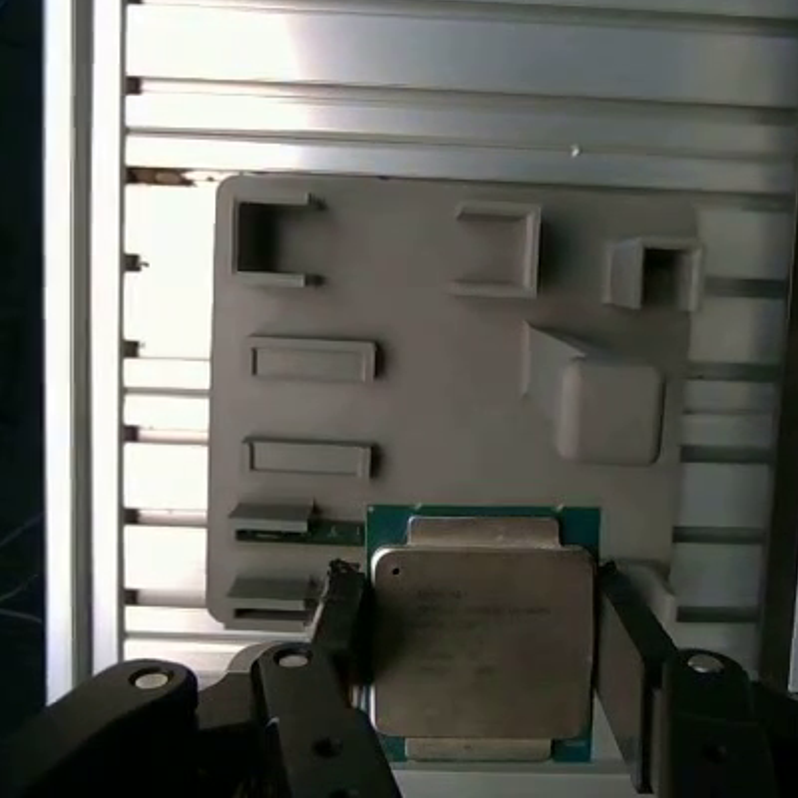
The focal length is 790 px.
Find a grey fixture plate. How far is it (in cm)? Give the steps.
Location: (401, 298)
Opposite edges: (212, 399), (679, 411)
Span in the image = √((679 − 212)² + (411 − 399)²) = 467 px
Actual span ≈ 21.5 cm
Depth = focal length × actual span / span in the image = 790 × 21.5 / 467 = 36.4 cm
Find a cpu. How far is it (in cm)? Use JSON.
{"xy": [479, 645], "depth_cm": 14.8}
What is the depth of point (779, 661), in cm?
36.7
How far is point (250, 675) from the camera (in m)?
0.113
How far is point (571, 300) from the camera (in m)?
0.360
